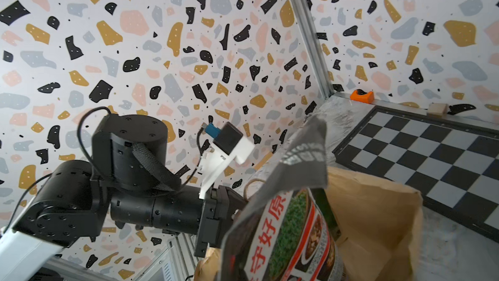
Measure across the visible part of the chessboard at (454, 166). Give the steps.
Actual size: about 16.9 cm
Edge pixels: (433, 210), (471, 132)
Size in pixels = sqrt((471 - 433)^2 + (210 - 132)^2) = 87 px
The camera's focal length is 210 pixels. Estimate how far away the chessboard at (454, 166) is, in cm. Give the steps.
Depth = focal length * actual size / size in pixels = 210 * 16.9 / 87 = 40.8 cm
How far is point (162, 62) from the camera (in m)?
0.563
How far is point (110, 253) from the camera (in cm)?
69.8
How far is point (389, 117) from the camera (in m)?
0.542
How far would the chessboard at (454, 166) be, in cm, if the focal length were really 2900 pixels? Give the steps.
Depth = focal length * actual size / size in pixels = 2900 * 16.9 / 87 = 563.3 cm
